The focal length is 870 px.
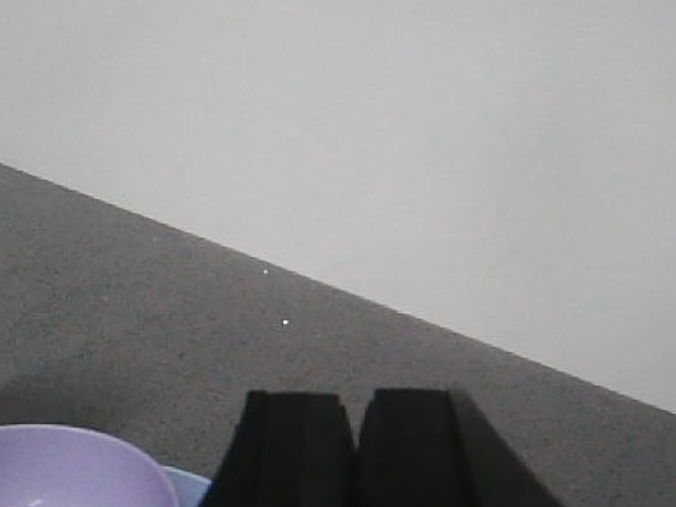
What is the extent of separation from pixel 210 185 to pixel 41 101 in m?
0.212

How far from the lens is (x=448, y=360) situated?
65.8 cm

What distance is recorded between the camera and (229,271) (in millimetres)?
749

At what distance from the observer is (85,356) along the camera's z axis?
58.7 cm

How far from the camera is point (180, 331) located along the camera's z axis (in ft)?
2.089

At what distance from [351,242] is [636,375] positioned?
24.7 cm

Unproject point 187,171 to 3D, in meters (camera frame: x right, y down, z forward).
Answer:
(-0.137, -0.075, 0.799)

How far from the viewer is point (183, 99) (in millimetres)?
779

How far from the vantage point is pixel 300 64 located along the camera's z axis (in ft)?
2.328

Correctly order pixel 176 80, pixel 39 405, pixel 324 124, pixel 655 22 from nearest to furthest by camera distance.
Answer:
pixel 39 405 < pixel 655 22 < pixel 324 124 < pixel 176 80

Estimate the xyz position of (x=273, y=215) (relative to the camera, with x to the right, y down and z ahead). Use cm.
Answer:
(-5.6, -3.3, 76.4)

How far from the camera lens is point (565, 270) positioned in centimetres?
64.4

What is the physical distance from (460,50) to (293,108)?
0.157 metres

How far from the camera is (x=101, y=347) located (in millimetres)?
600

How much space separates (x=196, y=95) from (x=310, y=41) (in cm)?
13.0

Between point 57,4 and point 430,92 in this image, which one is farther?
point 57,4

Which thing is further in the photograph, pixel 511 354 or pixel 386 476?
pixel 511 354

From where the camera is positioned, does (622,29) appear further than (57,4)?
No

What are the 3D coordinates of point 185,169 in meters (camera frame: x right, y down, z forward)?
(-0.139, -0.077, 0.800)

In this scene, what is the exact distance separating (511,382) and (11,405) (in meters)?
0.338

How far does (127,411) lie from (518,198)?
31.4cm

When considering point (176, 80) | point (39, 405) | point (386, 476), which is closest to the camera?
point (386, 476)

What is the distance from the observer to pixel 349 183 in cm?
71.7
